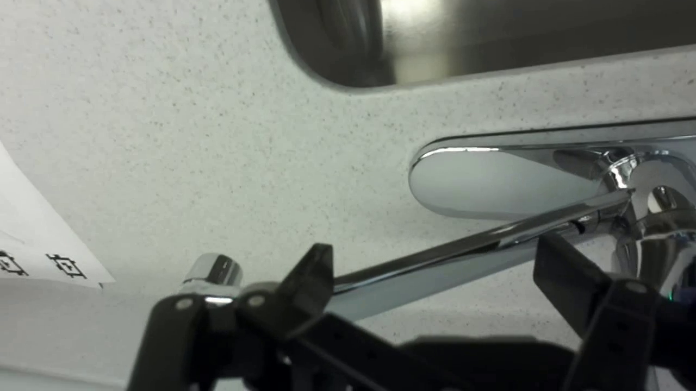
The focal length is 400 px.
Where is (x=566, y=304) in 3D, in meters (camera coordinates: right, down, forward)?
(0.075, 0.037, 0.137)

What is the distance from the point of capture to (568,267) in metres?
0.135

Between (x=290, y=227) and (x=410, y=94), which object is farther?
(x=290, y=227)

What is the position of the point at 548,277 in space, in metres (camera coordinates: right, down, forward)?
(0.074, 0.030, 0.149)

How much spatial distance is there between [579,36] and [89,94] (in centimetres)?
37.1

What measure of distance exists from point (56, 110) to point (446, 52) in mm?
314

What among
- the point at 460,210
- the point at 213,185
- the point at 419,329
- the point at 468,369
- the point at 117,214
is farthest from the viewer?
the point at 117,214

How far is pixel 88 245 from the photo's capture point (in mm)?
428

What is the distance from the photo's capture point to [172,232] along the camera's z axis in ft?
1.230

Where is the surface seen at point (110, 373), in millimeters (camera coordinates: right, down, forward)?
(-228, 169, 381)

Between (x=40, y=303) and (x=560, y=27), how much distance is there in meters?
0.627

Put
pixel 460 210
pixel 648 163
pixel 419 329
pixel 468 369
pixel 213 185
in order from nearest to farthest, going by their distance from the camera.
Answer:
pixel 468 369 → pixel 648 163 → pixel 460 210 → pixel 213 185 → pixel 419 329

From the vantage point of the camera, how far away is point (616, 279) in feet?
0.397

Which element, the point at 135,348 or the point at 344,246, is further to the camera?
the point at 135,348

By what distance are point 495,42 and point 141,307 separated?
0.446m

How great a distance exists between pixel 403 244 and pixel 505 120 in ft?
0.411

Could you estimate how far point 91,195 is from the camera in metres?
0.370

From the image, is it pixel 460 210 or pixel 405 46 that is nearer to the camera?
pixel 460 210

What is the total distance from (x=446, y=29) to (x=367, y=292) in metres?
0.259

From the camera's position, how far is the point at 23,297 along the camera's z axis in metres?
0.500

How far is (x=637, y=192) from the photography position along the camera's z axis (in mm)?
194

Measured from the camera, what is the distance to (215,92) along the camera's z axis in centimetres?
26.6

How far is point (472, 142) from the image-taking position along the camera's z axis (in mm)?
236
